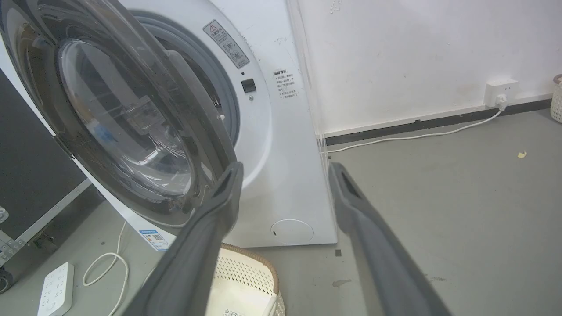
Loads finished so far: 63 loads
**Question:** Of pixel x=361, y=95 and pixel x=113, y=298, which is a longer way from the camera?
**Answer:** The more distant is pixel x=361, y=95.

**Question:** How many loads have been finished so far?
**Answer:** 63 loads have been finished so far.

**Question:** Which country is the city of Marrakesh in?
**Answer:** Morocco

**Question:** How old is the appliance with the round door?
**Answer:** I can't tell its age from the photo.

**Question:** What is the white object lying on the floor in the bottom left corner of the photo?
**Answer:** It looks like a white power strip with a cord.

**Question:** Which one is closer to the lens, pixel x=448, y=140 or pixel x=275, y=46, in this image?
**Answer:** That would be pixel x=275, y=46.

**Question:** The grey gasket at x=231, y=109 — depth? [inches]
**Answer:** Roughly 16.2 inches.

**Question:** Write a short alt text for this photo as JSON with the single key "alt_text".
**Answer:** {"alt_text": "Gripper fingers in front of a white front-loading washing machine with its round door open"}

